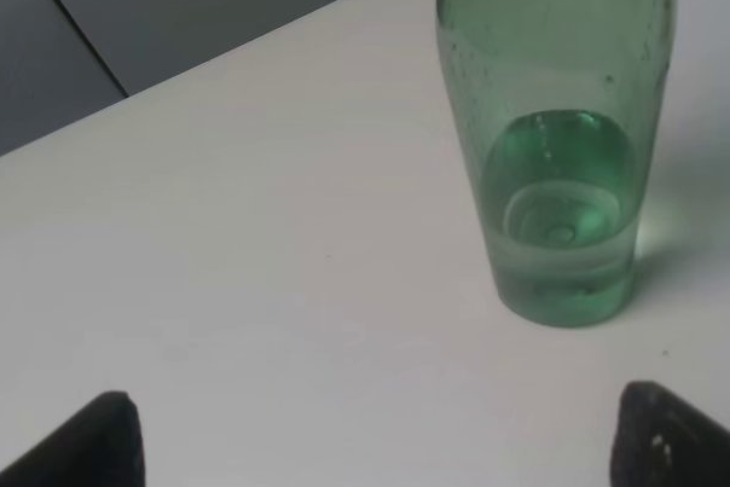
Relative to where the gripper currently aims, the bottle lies 4.9 centimetres right and 5.1 centimetres up.
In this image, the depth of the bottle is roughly 18.6 centimetres.
